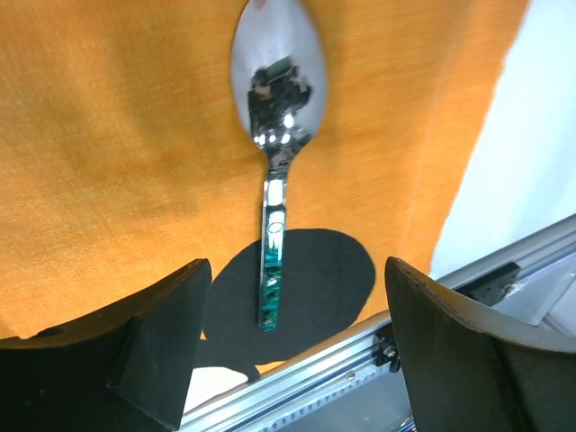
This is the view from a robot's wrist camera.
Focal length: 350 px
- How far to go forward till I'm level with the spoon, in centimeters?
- Approx. 5.5 cm.
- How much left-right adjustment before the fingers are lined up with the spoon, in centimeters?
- About 0.7 cm left, I think.
